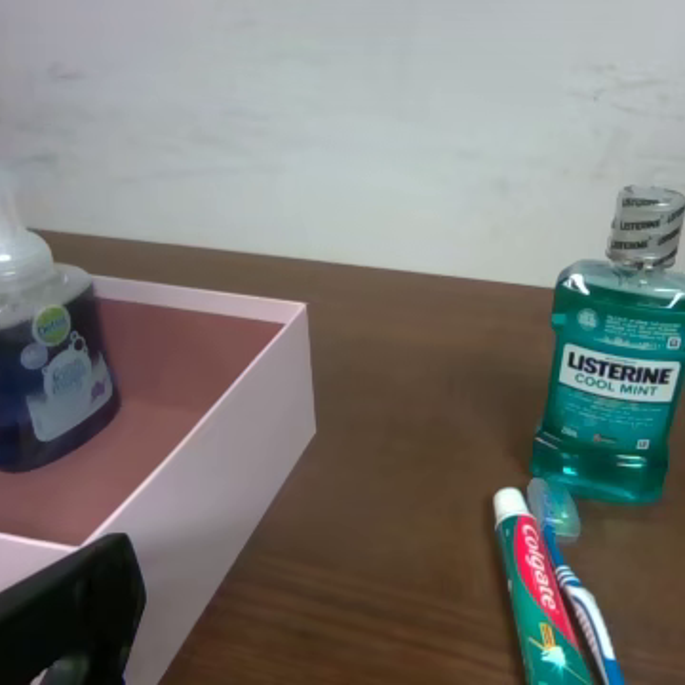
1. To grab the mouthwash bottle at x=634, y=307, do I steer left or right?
From what I can see, right.
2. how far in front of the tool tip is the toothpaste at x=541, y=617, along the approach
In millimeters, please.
121 mm ahead.
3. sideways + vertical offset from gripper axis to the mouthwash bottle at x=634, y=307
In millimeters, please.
It's 93 mm right and 37 mm down.
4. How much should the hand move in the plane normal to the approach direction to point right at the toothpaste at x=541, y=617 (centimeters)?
The in-plane displacement from the gripper axis to the toothpaste at x=541, y=617 amounts to 4.5 cm right and 14.9 cm down.
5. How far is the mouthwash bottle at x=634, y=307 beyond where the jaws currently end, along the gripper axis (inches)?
8.0 in more.
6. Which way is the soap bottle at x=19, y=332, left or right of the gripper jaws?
For the soap bottle at x=19, y=332, it's left.
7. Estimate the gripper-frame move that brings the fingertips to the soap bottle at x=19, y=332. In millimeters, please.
It's 223 mm left, 60 mm down and 225 mm forward in the gripper's frame.
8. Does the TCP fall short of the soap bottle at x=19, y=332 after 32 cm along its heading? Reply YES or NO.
NO.
